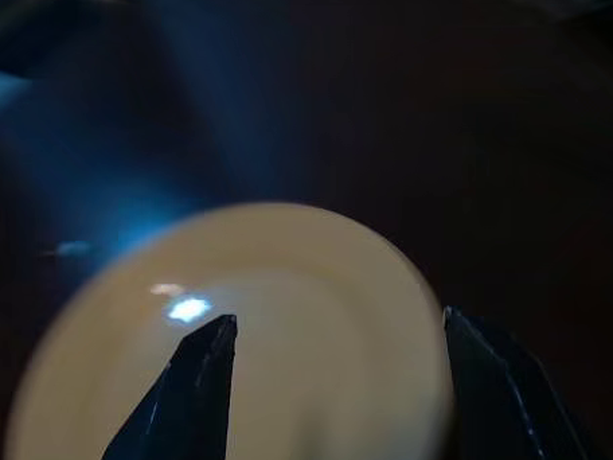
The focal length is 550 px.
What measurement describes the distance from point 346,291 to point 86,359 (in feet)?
0.436

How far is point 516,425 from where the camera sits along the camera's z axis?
0.074m

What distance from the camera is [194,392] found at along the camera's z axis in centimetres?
8.0

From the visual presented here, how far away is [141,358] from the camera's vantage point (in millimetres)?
265

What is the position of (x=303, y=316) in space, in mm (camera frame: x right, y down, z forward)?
(-2, 39, 245)

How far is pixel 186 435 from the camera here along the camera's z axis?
2.84 inches

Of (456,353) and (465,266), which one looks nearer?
(456,353)

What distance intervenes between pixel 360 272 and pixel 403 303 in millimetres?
27

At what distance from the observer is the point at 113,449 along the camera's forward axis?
0.072 metres

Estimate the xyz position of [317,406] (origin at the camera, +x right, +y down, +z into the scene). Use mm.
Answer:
(4, 70, 214)

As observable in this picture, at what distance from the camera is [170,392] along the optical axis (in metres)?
0.079

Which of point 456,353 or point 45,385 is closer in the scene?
point 456,353

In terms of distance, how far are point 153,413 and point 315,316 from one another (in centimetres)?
17.0

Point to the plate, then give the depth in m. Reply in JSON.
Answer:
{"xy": [305, 343], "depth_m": 0.236}

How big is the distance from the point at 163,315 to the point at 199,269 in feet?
0.099

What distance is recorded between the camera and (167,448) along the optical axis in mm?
70

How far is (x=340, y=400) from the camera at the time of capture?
0.212 metres
